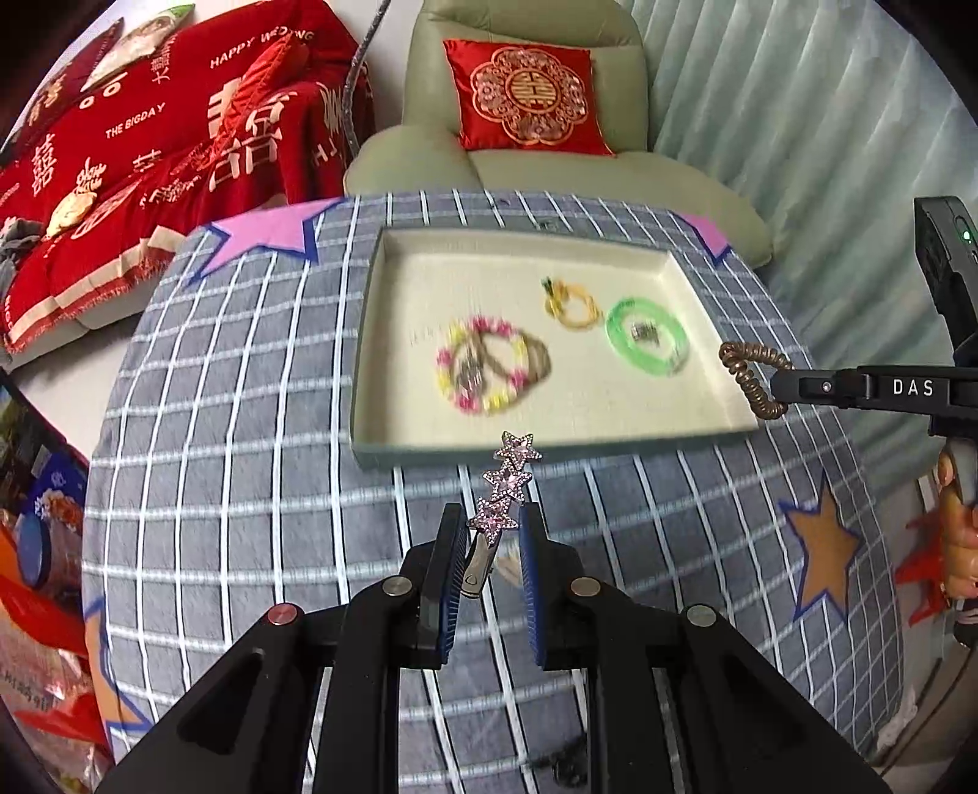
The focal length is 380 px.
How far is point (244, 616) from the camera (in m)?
0.160
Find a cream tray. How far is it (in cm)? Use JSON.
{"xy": [596, 404], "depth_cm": 26.1}
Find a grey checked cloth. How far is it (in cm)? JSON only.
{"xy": [232, 500], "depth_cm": 19.3}
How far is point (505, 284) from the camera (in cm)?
31.2
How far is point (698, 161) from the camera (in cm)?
87.0
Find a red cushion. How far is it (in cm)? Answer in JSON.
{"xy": [521, 94], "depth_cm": 67.4}
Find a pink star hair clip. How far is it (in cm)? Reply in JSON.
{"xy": [490, 519], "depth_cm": 12.4}
